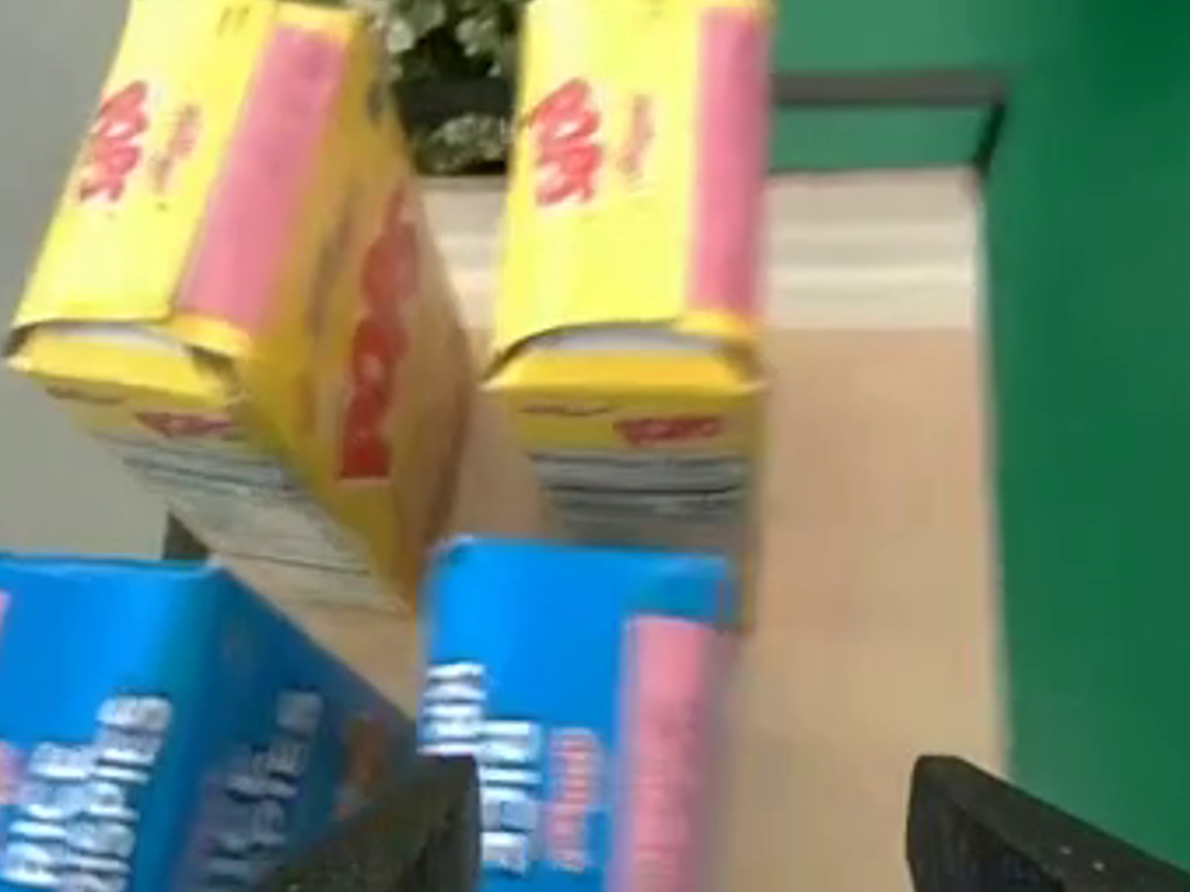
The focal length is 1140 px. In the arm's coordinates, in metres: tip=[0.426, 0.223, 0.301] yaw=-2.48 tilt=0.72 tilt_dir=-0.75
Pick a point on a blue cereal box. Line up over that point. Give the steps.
Blue cereal box: pixel (572, 683)
Spot straight below the gripper: (714, 850)
Error right in the image ~ -0.017 m
Error up in the image ~ 0.021 m
Image right, in the arm's axes = (cos(yaw), sin(yaw)) = (cos(-2.48), sin(-2.48)) = (-0.789, -0.614)
Image up, in the arm's axes = (-sin(yaw), cos(yaw)) = (0.614, -0.789)
Move = error right * image right + error up * image up = -0.017 * (-0.789, -0.614) + 0.021 * (0.614, -0.789) = (0.026, -0.006) m
New position = tip + move = (0.426, 0.223) + (0.026, -0.006) = (0.452, 0.217) m
Length of the move = sqrt(0.026**2 + (-0.006)**2) = 0.027 m
Lined up to begin with (within 0.02 m)? 0.027 >= 0.02, so no
